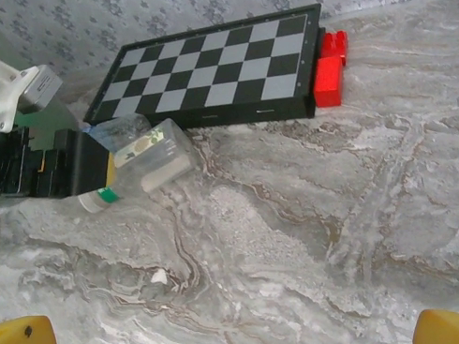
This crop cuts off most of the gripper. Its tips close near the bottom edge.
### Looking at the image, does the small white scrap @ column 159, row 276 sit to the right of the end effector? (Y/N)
N

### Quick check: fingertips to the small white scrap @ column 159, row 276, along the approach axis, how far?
About 26.9 centimetres

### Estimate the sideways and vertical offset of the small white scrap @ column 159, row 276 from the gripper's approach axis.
Left by 8.2 centimetres, down by 19.4 centimetres

